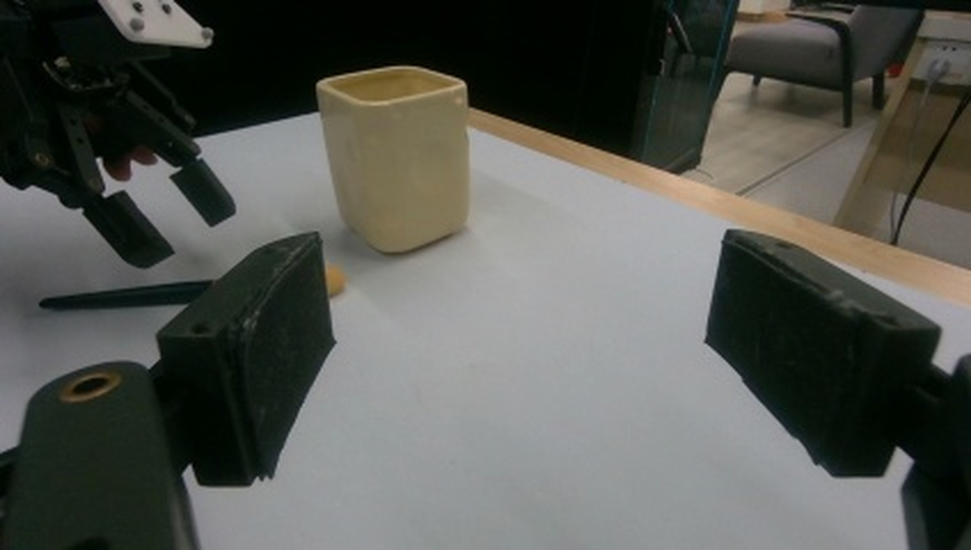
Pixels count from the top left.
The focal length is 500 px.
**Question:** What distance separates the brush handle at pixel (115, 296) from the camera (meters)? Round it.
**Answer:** Looking through the camera, the brush handle at pixel (115, 296) is about 0.31 m away.

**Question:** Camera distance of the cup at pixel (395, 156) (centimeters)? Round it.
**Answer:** The distance between the lens and the cup at pixel (395, 156) is 31 cm.

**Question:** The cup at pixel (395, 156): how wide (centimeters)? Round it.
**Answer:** The cup at pixel (395, 156) is roughly 10 cm across.

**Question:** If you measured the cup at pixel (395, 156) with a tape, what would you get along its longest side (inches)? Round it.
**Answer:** The longest measurement of the cup at pixel (395, 156) is around 5 in.

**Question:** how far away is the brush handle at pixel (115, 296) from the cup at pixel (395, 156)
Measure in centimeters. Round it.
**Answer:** The cup at pixel (395, 156) and the brush handle at pixel (115, 296) sit about 19 cm from each other.

